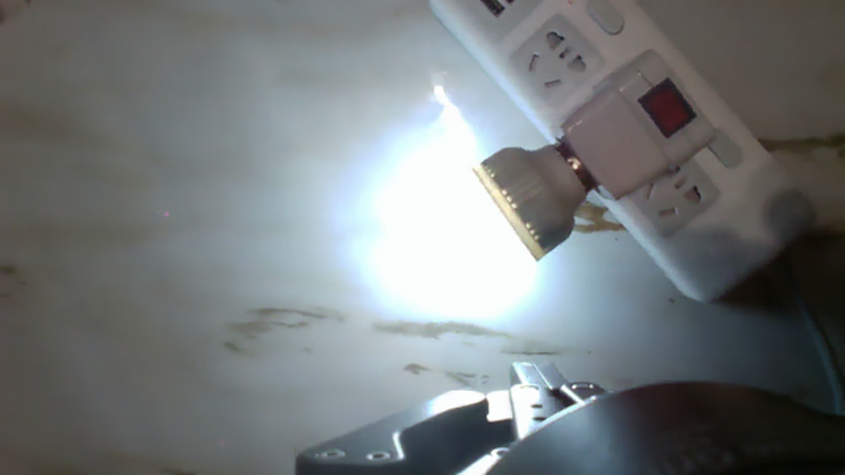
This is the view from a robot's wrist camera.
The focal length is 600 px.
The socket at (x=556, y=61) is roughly 4 cm across.
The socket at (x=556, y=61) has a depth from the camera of 29 cm.
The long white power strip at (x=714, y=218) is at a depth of 29 cm.
